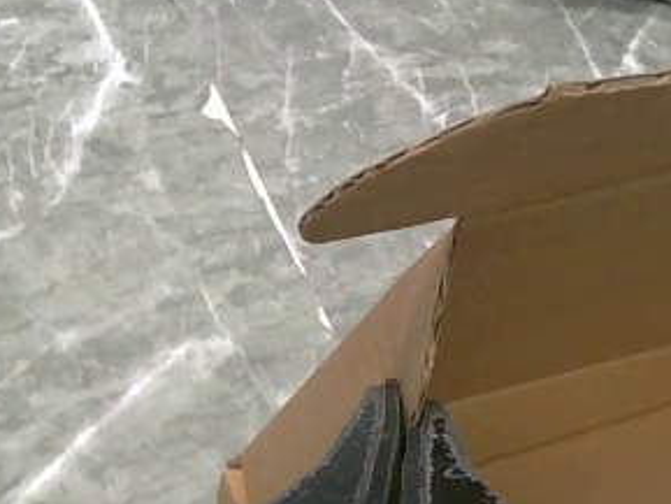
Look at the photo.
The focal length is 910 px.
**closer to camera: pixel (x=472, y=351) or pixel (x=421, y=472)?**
Pixel (x=421, y=472)

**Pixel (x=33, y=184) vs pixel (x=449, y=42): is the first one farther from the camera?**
No

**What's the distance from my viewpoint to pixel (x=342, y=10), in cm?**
Around 43.6 cm

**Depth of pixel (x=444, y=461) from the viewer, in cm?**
Around 11.0 cm

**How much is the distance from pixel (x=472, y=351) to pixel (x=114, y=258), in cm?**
Around 14.1 cm

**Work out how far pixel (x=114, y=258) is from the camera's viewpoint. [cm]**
Around 30.8 cm

